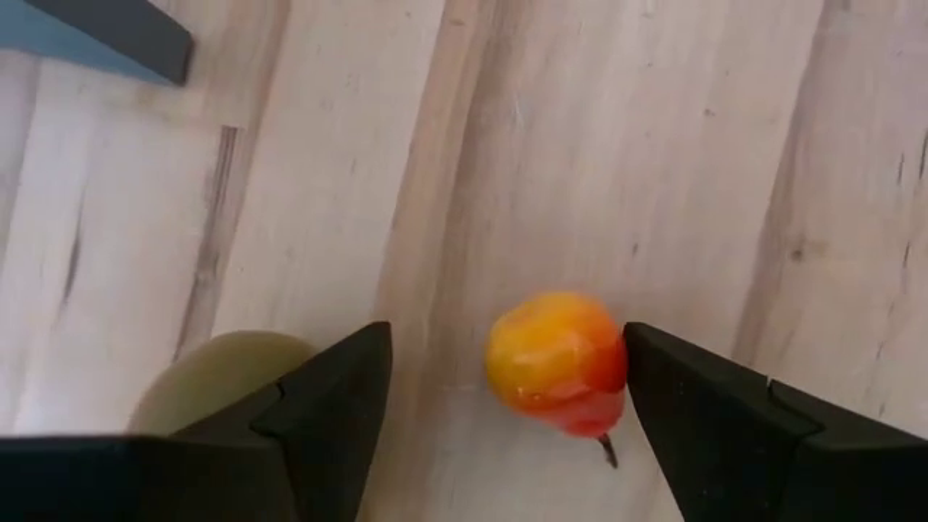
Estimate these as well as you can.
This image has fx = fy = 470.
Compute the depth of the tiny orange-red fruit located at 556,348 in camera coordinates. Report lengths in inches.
3.8 in

